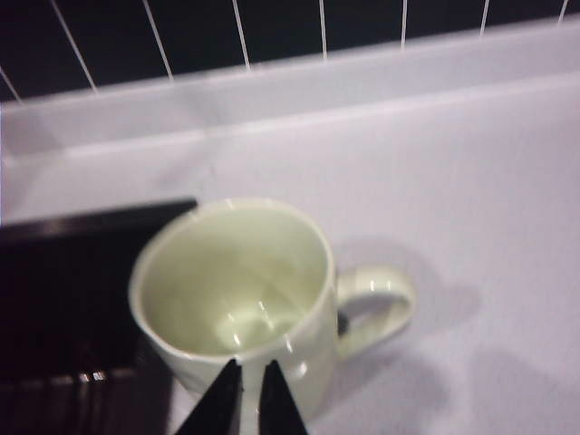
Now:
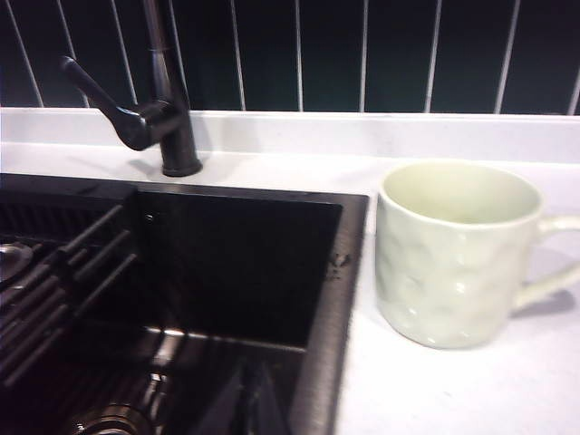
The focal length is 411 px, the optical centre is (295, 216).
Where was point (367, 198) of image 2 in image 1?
[193, 201]
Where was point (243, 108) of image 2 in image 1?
[17, 98]
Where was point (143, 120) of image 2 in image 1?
out of view
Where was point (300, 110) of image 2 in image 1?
[93, 88]
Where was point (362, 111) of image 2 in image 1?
[170, 74]
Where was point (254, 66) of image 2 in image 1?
[8, 45]
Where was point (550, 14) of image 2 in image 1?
out of view
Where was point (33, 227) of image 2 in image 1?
out of view
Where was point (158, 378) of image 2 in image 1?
out of view
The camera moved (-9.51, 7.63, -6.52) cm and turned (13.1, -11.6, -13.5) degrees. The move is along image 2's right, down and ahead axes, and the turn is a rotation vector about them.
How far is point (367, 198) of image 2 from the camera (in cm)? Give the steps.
Match in image 1: (193, 201)
Lens distortion: small
Without the rotation = (193, 201) rotated by (-13.1, 11.6, 13.5) degrees = (272, 281)
Disparity in x = 272 - 367 = -95 px
Pixels from centre = 272 - 295 = -23 px
Depth = (focal length * move right - pixels from centre * move ahead) / disparity = (411 * (-9.51) - (-23) * (-6.52)) / (-95) = (-3908.61 - 149.96) / (-95) = -4058.57 / (-95) = 42.7 cm
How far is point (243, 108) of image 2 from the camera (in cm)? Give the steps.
Match in image 1: (17, 98)
Lens distortion: small
Without the rotation = (17, 98) rotated by (-13.1, 11.6, 13.5) degrees = (153, 158)
Disparity in x = 153 - 243 = -90 px
Pixels from centre = 153 - 295 = -142 px
Depth = (focal length * move right - pixels from centre * move ahead) / disparity = (411 * (-9.51) - (-142) * (-6.52)) / (-90) = (-3908.61 - 925.84) / (-90) = -4834.45 / (-90) = 53.7 cm
